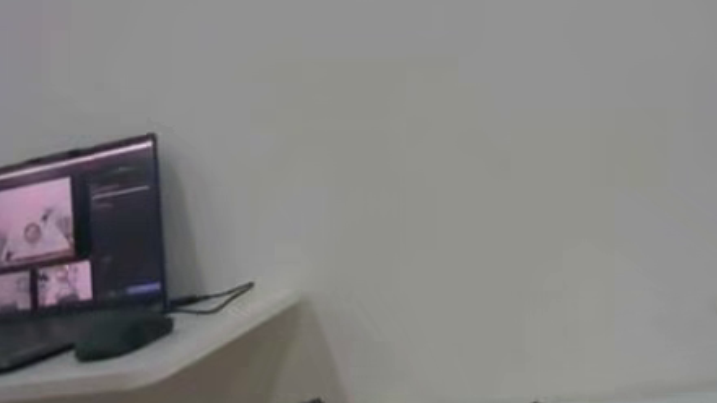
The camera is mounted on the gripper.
The mouse — how long is it? (Unit: m) Number only. -> 0.097
Give me the direct distance from the mouse at (126, 330) to the laptop at (60, 212). (Unit: m) Number only. -> 0.399
Which is nearest the camera out of the laptop and the mouse? -> mouse
